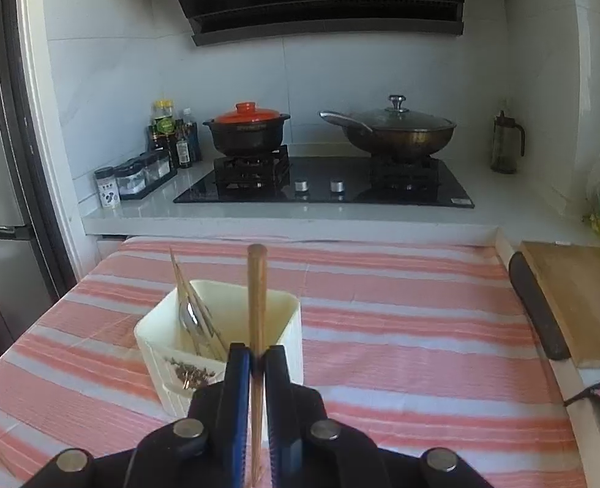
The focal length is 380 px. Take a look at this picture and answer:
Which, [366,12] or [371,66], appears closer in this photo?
[366,12]

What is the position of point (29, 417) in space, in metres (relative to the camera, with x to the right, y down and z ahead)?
(-0.363, 0.240, 0.376)

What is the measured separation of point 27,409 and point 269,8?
1178 mm

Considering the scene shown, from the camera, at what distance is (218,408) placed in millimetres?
84

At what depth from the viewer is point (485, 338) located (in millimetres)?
502

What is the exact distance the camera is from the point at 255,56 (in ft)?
3.90

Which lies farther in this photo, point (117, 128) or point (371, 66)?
point (371, 66)

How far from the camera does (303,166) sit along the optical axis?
1.15 meters

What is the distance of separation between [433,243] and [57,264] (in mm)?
975

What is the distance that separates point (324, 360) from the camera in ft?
1.61

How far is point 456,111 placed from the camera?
3.781ft

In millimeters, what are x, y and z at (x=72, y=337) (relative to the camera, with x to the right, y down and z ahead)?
(-380, 157, 536)

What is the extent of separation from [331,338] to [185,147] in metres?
0.97

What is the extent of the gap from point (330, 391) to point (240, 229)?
0.47 meters

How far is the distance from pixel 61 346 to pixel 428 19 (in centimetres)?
126.7

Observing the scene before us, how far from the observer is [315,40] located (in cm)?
113.8

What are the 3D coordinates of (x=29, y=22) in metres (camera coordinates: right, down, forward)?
(-0.623, -0.546, 0.608)

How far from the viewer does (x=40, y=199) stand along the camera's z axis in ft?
2.65

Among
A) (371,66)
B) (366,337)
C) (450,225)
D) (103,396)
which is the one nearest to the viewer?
(103,396)

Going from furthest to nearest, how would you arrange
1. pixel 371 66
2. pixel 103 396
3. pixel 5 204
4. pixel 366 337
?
1. pixel 371 66
2. pixel 5 204
3. pixel 366 337
4. pixel 103 396

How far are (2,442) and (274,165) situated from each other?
0.92 metres

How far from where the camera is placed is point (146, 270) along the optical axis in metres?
0.73
